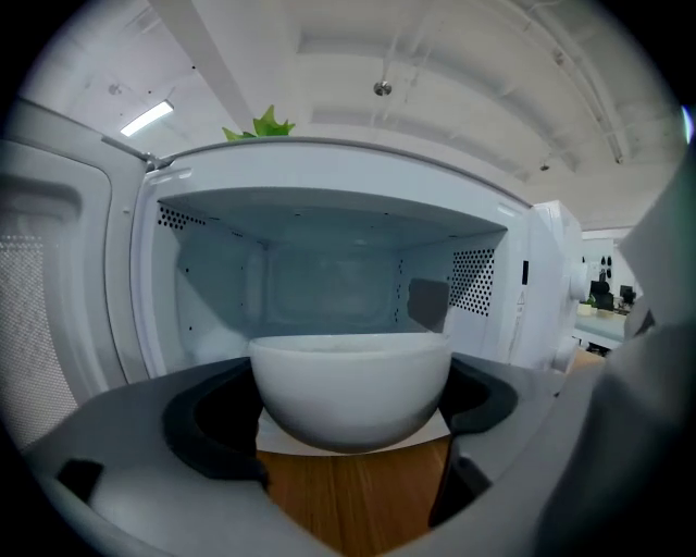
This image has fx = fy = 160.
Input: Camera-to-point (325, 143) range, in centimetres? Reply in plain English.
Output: From the lens, point (325, 143) is about 8.0 cm away.
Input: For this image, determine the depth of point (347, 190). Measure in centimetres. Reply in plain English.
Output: The depth of point (347, 190) is 8.6 cm.
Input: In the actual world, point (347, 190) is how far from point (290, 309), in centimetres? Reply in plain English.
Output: The actual distance between point (347, 190) and point (290, 309) is close to 30.2 cm.
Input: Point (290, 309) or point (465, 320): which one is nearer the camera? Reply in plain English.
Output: In the depth comparison of point (290, 309) and point (465, 320), the closer one is point (465, 320).
